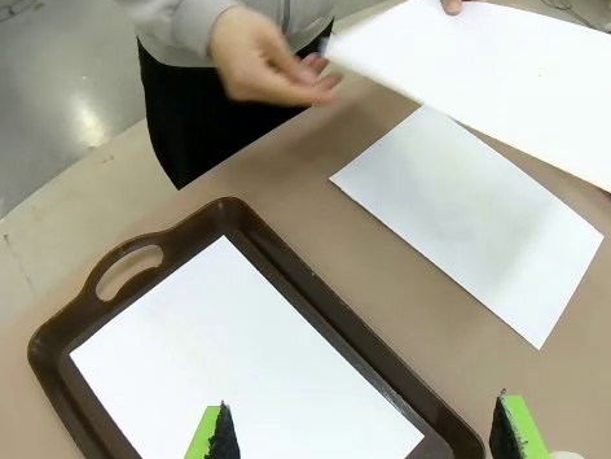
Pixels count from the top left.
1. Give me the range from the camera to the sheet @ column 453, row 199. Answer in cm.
It's 56.7 cm away.
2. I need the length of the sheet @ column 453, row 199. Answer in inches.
Looks like 12.4 in.
